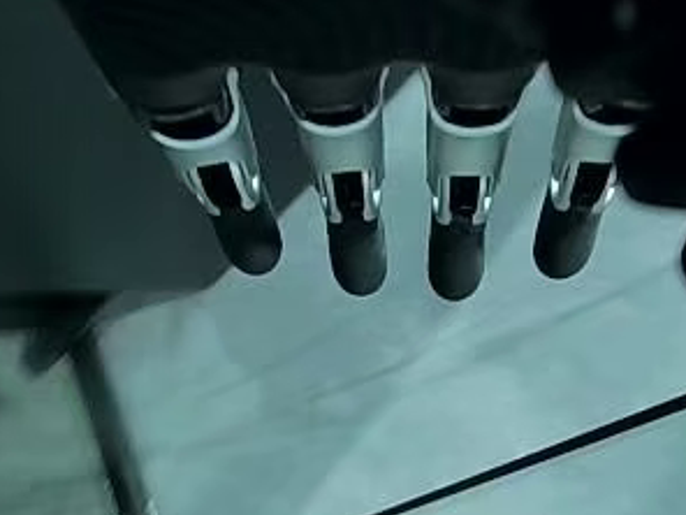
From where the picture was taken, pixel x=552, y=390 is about 0.37 meters away.
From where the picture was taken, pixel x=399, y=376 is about 0.45 meters away.
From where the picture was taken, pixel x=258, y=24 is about 0.09 meters away.
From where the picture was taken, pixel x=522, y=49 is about 0.09 meters away.
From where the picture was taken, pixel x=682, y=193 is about 0.09 meters away.
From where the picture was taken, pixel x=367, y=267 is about 0.20 meters away.
